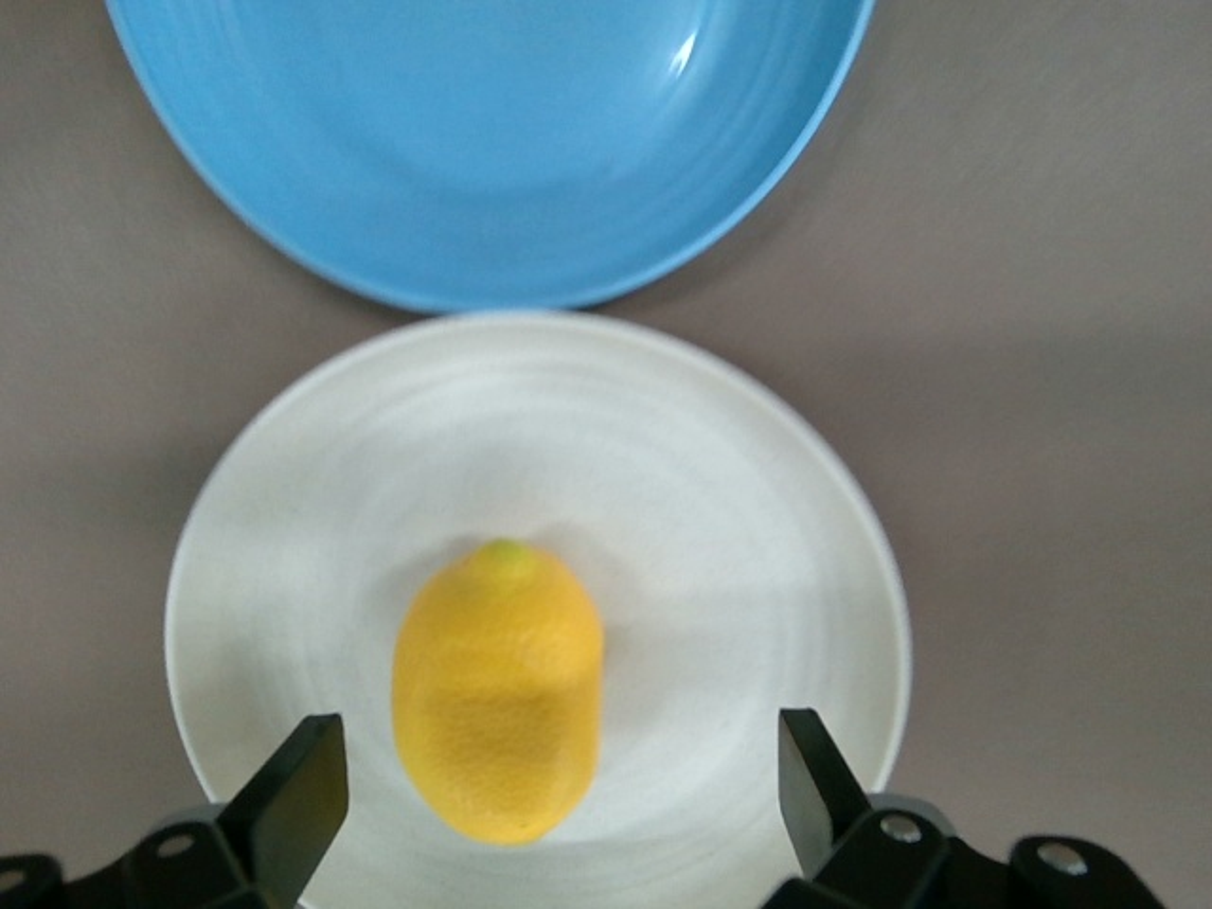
I need the length of the lemon. I need it in centimeters.
It's 8.1 cm long.
Determine the physical width of the lemon. I need it in centimeters.
The lemon: about 5.7 cm.
How far does the lemon lie from the point of view of this shot in centimeters?
19.1 cm from the camera.
